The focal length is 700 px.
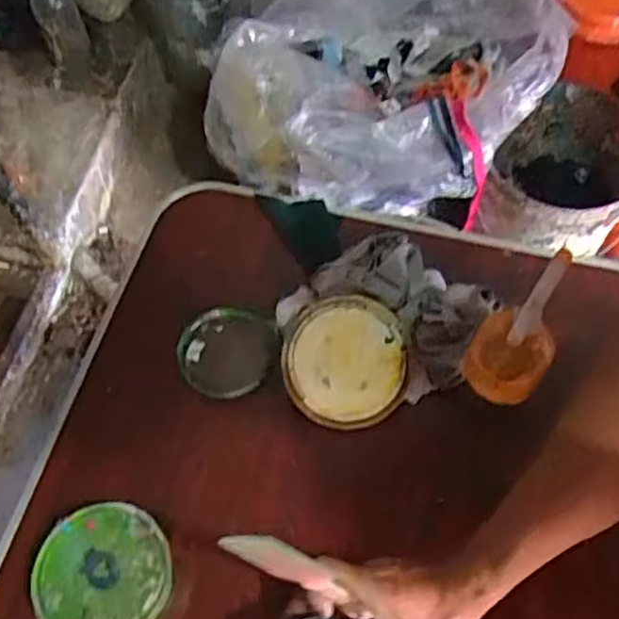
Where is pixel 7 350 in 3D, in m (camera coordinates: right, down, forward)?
(-0.600, 0.084, 1.414)

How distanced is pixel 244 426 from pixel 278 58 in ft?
2.69

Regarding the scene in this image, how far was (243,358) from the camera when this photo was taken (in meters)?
0.72

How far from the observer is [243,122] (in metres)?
1.38

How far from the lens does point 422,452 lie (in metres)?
0.70

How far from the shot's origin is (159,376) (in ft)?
2.41

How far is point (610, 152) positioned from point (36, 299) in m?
1.22

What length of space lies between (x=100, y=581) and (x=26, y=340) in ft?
3.17

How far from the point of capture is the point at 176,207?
2.738 ft

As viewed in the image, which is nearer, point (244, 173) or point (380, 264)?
point (380, 264)

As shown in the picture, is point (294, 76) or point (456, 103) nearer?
point (456, 103)

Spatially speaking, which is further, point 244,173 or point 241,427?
point 244,173

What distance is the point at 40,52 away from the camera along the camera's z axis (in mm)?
1614

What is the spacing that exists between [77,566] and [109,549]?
2.9 centimetres

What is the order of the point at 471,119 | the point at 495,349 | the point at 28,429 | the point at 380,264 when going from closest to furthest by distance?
the point at 495,349 < the point at 380,264 < the point at 471,119 < the point at 28,429

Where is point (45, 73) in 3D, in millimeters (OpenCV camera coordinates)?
(-591, -529, 1626)

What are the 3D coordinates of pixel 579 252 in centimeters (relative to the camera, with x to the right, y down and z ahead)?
(52.1, -10.8, 133.5)

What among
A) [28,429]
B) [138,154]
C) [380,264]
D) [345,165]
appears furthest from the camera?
[138,154]

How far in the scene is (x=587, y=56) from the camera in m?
1.30

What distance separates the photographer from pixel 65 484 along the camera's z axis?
26.59 inches

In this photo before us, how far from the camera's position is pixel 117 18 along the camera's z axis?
161.5cm

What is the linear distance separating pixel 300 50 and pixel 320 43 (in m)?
0.05

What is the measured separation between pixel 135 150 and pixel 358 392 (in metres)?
1.19
